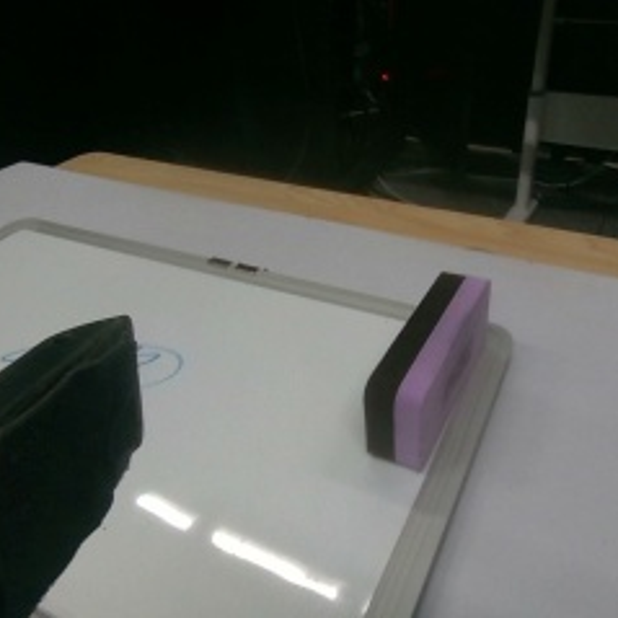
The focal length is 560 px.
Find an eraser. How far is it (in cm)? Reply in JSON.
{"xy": [422, 368], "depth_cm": 25.7}
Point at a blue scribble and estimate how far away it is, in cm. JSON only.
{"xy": [161, 363], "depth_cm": 34.5}
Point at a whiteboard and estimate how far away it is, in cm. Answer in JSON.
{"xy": [259, 526], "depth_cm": 25.3}
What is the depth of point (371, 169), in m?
2.05
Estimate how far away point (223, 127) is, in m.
1.53
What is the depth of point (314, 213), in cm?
56.1
